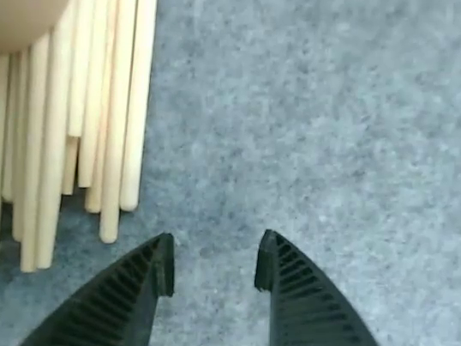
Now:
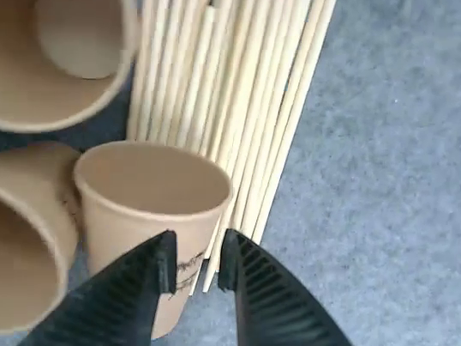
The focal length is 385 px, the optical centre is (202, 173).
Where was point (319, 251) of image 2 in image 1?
[308, 150]
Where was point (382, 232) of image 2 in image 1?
[419, 99]
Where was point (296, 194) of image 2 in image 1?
[247, 29]
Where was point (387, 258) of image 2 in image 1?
[438, 155]
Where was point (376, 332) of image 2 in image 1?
[445, 321]
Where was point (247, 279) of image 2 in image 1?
on the gripper
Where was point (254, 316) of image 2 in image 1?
on the gripper
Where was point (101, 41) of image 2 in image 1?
out of view
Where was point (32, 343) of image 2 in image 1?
on the gripper
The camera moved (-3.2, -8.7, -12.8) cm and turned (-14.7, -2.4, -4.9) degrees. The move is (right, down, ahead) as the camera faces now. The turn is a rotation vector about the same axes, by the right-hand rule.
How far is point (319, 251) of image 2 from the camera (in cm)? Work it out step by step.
In image 1: (308, 150)
Lens distortion: small
Corrected for the turn = (308, 150) rotated by (14.7, 2.4, 4.9) degrees = (337, 57)
Shift in y = 57 - 251 = -194 px
Pixels from centre = 57 - 173 = -116 px
Depth = (focal length × move down - pixels from centre × move ahead) / shift = (385 × (-8.7) - (-116) × (-12.8)) / (-194) = (-3349.5 - 1484.8) / (-194) = -4834.3 / (-194) = 24.9 cm
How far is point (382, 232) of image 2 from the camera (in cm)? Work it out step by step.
In image 1: (419, 99)
Lens distortion: small
Corrected for the turn = (419, 99) rotated by (14.7, 2.4, 4.9) degrees = (471, 8)
Shift in y = 8 - 232 = -224 px
Pixels from centre = 8 - 173 = -165 px
Depth = (focal length × move down - pixels from centre × move ahead) / shift = (385 × (-8.7) - (-165) × (-12.8)) / (-224) = (-3349.5 - 2112) / (-224) = -5461.5 / (-224) = 24.4 cm
